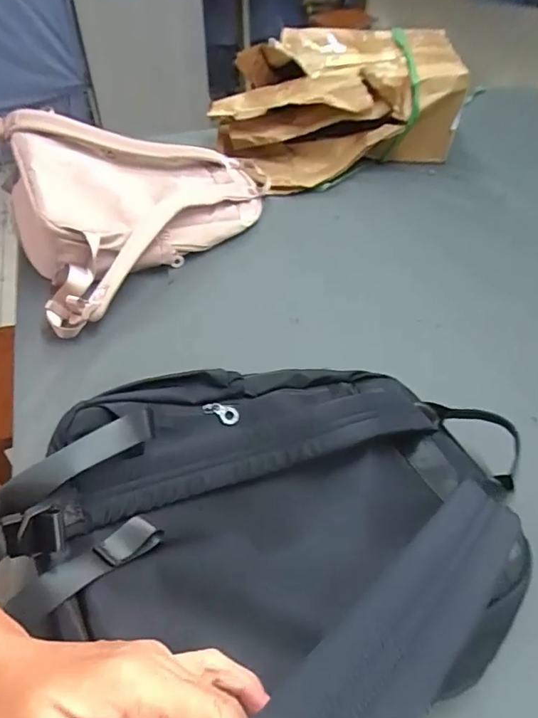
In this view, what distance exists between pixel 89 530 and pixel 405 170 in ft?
2.635

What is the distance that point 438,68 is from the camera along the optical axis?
0.843 metres

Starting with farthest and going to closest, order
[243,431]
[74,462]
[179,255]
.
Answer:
1. [179,255]
2. [243,431]
3. [74,462]

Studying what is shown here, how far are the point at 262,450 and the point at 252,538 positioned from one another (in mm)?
86

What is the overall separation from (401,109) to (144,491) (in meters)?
0.773

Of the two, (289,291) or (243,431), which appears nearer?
(243,431)

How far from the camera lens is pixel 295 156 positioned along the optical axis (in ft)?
3.158

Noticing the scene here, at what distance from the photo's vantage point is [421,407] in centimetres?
49.4

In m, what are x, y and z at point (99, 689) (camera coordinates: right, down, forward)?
(-0.059, 0.116, 0.163)

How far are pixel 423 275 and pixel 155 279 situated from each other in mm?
407

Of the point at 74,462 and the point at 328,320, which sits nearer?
the point at 74,462

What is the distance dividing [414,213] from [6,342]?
2.541ft

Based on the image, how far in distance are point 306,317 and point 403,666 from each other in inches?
24.72

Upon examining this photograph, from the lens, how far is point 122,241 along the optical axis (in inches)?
26.52

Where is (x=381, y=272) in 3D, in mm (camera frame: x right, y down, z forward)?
(177, -135, 797)

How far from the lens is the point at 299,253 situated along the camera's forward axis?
2.634 feet

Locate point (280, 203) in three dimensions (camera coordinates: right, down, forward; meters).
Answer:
(0.019, -0.260, 0.844)

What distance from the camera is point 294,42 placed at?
3.135 feet

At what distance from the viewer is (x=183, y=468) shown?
0.401m

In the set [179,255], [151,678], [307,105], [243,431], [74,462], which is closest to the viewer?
[151,678]

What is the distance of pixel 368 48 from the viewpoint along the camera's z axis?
94.6 cm

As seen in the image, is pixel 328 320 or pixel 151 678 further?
pixel 328 320

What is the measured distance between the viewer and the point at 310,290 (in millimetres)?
793
